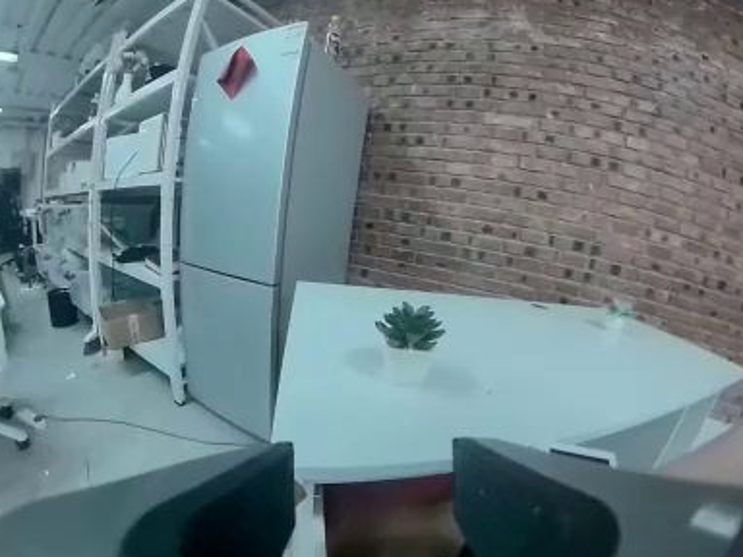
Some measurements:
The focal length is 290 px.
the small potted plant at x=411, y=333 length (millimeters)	84
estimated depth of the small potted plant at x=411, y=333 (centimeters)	28
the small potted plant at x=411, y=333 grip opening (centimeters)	6
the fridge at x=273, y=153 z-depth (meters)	0.78
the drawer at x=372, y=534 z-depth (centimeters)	33
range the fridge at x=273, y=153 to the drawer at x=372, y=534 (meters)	0.91
